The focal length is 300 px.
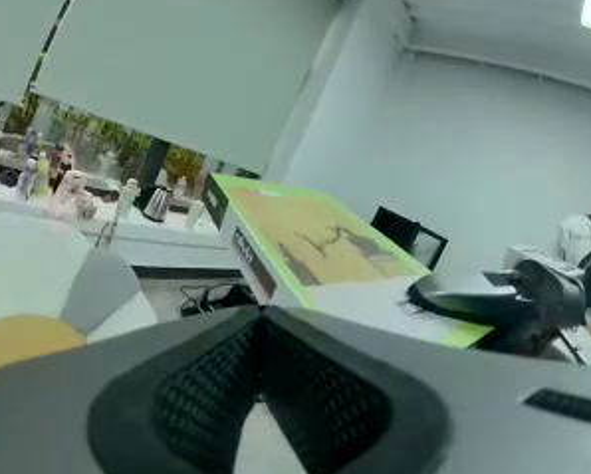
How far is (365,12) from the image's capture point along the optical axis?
2.094 m

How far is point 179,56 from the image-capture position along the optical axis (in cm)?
143.0

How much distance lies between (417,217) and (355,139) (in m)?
0.955

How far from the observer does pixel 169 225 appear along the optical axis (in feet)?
6.054

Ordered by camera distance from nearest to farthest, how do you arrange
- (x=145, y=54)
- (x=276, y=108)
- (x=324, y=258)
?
(x=324, y=258) < (x=145, y=54) < (x=276, y=108)

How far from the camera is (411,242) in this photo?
2.490 m

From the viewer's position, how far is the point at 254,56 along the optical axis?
5.865ft

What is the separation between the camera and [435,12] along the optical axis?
2.261 m

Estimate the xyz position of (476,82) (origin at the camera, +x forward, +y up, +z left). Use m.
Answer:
(2.477, 1.407, -1.830)

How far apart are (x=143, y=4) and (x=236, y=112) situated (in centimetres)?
94.1

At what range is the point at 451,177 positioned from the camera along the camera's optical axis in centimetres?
264.5

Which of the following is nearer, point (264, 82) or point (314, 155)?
point (264, 82)

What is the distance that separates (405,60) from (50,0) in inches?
125.39

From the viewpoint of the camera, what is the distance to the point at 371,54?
2428 mm

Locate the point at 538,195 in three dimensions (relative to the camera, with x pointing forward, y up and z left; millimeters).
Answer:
(2288, 251, -2127)

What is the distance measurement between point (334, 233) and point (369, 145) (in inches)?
117.01

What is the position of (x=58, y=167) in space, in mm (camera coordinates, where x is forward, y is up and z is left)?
(1271, 308, 1246)

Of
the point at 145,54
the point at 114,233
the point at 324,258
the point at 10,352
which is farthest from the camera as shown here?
the point at 114,233

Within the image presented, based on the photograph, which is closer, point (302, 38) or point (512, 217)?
point (302, 38)

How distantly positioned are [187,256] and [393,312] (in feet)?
6.545

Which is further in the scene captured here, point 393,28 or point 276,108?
point 393,28

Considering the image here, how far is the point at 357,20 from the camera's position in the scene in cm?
207.3

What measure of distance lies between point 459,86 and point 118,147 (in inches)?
122.34
